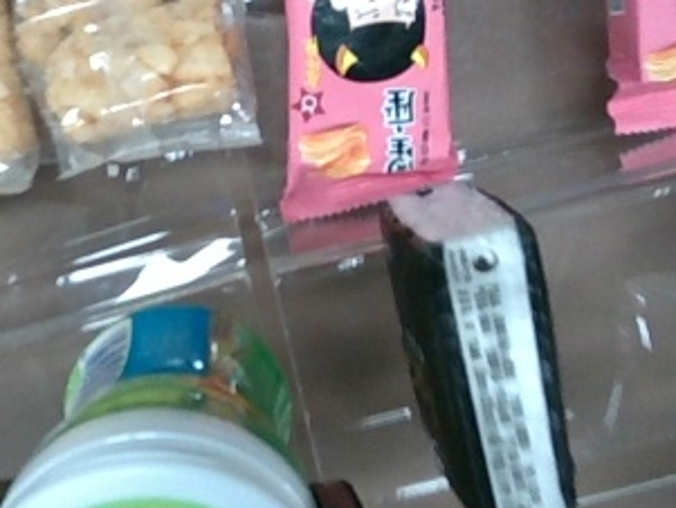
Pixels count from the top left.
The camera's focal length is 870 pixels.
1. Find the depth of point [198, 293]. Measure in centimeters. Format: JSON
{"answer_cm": 33.0}
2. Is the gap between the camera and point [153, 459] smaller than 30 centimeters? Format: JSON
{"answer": true}
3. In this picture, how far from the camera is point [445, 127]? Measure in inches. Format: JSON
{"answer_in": 10.5}
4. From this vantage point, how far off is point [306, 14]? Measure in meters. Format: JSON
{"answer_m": 0.252}
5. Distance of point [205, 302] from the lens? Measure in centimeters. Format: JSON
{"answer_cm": 33.1}
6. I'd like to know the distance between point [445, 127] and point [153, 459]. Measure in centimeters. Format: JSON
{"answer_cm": 17.4}
